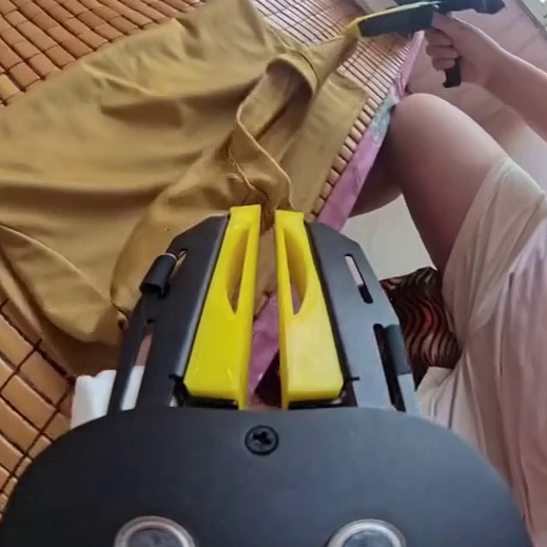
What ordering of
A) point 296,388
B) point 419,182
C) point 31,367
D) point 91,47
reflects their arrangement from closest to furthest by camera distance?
point 296,388
point 31,367
point 91,47
point 419,182

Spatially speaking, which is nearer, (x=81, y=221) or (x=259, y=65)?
(x=81, y=221)

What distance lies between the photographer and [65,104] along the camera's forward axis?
0.209 m

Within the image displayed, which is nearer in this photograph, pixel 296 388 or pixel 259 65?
pixel 296 388

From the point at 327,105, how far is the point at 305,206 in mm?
169

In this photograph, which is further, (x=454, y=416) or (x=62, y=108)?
(x=454, y=416)

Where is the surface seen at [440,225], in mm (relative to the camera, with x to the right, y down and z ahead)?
(242, -61, 389)

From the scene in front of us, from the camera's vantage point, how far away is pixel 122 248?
8.54 inches

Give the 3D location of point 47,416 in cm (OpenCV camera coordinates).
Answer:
(-15.9, 11.3, 16.9)

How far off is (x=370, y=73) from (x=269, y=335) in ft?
1.551

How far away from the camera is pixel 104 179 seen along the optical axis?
0.715 feet

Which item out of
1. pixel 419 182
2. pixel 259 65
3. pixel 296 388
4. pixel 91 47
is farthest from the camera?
pixel 419 182

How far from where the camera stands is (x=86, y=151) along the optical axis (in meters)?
0.213

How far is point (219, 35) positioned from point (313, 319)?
1.312ft

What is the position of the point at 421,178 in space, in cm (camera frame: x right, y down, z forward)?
(23.4, -14.0, 41.6)

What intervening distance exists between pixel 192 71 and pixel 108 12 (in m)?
0.162

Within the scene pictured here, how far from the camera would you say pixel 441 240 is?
38.9 centimetres

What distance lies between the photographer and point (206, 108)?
0.899ft

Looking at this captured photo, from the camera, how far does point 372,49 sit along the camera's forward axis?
18.33 inches

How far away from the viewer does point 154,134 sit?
0.802 ft

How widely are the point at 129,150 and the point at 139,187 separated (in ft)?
0.128

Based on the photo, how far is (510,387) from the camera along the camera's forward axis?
22.1 centimetres

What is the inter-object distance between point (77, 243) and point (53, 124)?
0.388 feet
